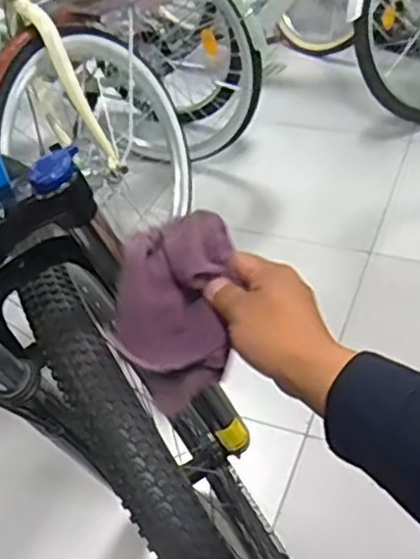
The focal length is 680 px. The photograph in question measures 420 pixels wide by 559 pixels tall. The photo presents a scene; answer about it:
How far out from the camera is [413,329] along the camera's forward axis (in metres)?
1.395

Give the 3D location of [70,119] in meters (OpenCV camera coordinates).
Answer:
(-0.284, -0.321, 1.399)

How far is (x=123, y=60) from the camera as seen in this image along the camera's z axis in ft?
4.803

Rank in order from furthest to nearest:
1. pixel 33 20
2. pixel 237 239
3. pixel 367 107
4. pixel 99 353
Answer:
pixel 367 107, pixel 237 239, pixel 33 20, pixel 99 353

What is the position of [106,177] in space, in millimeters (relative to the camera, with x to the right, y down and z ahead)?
(-217, -211, 1436)

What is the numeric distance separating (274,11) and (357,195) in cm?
69.9

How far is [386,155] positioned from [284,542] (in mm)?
1379

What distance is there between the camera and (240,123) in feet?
6.054

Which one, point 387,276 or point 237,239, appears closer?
point 387,276

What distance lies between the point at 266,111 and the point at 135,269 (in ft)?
5.554

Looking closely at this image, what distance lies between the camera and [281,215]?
2.163 meters

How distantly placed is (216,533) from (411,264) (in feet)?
3.691

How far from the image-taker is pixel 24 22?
1.287 meters

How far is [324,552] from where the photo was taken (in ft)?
3.395

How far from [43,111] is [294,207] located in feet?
3.217

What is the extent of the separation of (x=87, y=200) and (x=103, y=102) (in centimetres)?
119.7

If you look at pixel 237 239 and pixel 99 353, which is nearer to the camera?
pixel 99 353

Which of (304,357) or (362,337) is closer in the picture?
(304,357)

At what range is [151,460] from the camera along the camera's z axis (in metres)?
0.479

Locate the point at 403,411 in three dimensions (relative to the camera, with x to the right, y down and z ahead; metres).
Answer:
(0.125, 0.086, 0.443)

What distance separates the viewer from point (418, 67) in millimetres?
2205

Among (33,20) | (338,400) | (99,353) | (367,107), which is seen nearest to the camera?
(338,400)

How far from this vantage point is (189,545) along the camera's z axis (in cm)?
46.6
